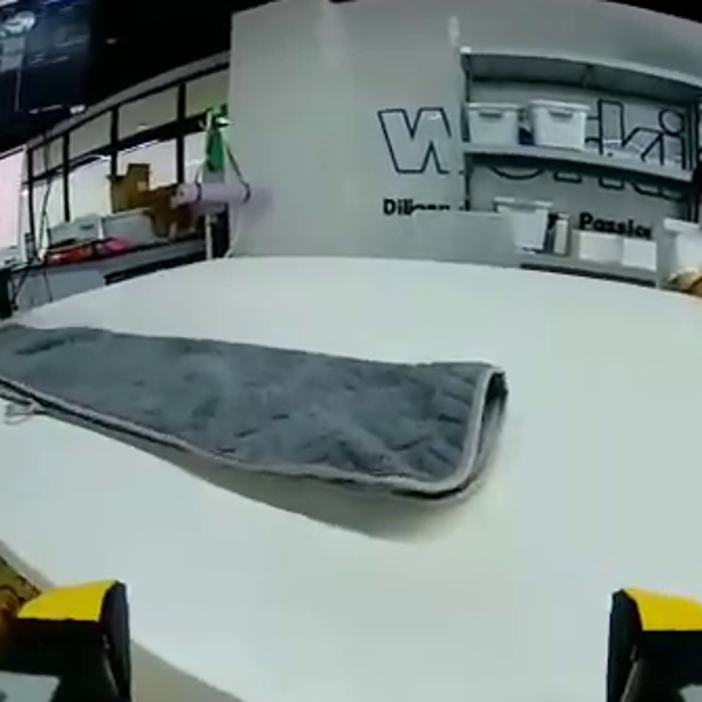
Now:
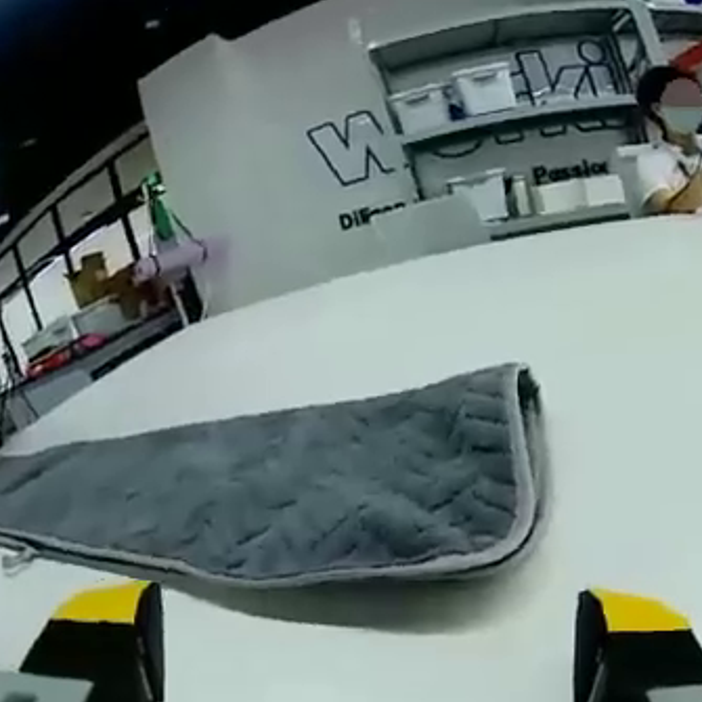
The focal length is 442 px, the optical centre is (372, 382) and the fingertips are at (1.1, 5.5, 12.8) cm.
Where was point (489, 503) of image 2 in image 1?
[438, 456]
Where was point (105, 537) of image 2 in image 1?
[112, 408]
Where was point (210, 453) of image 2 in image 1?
[221, 366]
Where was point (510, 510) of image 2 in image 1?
[453, 465]
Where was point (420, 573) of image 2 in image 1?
[375, 482]
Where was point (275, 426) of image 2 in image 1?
[283, 360]
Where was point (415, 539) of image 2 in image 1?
[376, 464]
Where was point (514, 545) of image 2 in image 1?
[447, 487]
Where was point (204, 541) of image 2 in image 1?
[203, 428]
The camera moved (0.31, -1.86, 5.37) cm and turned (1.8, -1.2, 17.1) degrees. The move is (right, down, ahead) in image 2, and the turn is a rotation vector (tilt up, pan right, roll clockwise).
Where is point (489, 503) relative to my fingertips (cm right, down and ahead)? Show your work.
Same point in image 1: (438, 456)
Lens distortion: too large to triangulate
Depth by eye ~ 18.1 cm
Right of the camera ~ 5.1 cm
Down from the camera ~ 5.2 cm
From the fingertips = (right, down, depth) - fingertips = (5.1, 5.2, 18.1) - (1.1, 5.5, 12.8) = (4.0, -0.3, 5.3) cm
Between the fingers? no
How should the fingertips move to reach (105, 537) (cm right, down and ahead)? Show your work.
Same point in image 1: (112, 408)
Lens distortion: too large to triangulate
Depth by eye ~ 24.6 cm
Right of the camera ~ -18.0 cm
Down from the camera ~ 10.5 cm
From the fingertips = (right, down, depth) - fingertips = (-18.0, 10.5, 24.6) - (1.1, 5.5, 12.8) = (-19.1, 5.0, 11.8) cm
Between the fingers? no
